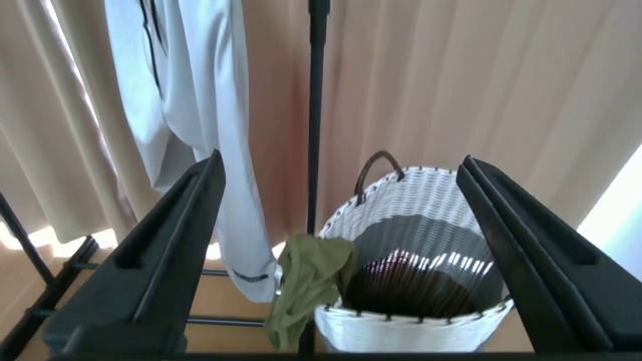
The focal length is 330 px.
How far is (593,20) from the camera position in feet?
2.075

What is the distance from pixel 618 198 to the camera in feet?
2.735

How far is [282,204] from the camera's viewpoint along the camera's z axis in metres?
0.992

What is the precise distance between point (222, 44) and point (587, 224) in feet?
3.456

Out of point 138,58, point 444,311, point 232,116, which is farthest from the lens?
point 444,311

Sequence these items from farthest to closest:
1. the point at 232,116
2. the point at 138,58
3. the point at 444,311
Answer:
the point at 444,311, the point at 138,58, the point at 232,116

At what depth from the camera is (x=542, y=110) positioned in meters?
0.760

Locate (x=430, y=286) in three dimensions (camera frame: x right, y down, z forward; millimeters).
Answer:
(303, 282, 871)

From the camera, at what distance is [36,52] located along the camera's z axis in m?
0.653

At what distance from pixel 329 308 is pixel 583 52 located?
0.724 m

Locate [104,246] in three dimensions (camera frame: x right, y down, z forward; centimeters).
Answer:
(-69.7, 21.4, 106.3)

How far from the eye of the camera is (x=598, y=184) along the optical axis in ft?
2.735

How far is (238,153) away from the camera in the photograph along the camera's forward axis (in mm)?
456

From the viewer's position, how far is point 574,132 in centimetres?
76.9

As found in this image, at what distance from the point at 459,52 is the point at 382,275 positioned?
58.8 centimetres

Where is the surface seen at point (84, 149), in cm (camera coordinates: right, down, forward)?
(-56.9, -7.6, 79.2)

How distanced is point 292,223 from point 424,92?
0.562 meters

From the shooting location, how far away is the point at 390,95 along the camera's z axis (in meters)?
0.766

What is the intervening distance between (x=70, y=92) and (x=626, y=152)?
50.85 inches

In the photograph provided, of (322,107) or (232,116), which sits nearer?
(232,116)

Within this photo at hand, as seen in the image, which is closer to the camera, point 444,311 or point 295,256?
point 295,256

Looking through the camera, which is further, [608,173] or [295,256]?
[608,173]

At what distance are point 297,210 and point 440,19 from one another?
2.087 ft
